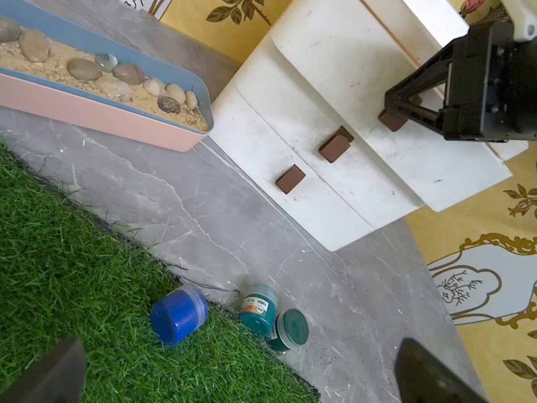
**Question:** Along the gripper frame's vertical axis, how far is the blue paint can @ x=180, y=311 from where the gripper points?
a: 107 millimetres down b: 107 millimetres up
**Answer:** a

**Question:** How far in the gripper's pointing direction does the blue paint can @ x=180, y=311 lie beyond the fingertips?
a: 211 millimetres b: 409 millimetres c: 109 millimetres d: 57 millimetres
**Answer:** c

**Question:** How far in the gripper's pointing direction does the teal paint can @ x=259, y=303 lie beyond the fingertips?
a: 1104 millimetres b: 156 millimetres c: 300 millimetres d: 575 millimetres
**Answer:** b

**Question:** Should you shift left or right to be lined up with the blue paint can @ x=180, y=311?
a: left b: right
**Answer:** a

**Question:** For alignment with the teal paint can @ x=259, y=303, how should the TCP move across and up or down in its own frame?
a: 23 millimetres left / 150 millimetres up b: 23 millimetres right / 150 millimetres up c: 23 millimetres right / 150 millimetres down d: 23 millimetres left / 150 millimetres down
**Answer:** c

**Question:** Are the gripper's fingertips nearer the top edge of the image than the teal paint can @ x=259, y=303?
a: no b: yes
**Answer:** a

